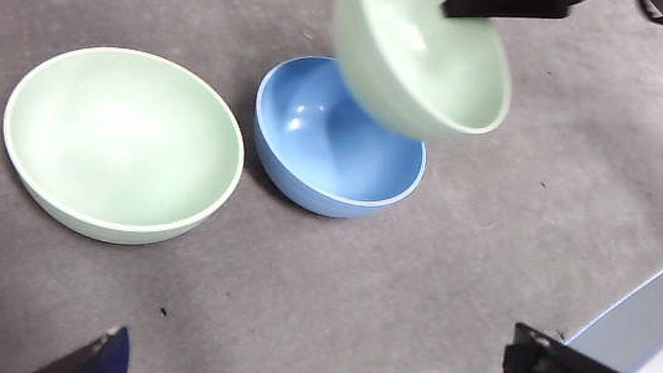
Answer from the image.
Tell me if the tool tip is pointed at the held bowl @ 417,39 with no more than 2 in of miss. No
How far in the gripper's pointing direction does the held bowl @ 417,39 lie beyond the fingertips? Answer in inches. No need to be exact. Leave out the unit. 13
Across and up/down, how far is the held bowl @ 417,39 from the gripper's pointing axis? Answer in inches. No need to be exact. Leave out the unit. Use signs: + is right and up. [3, 2]
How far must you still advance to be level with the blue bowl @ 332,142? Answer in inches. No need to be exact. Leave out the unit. 14
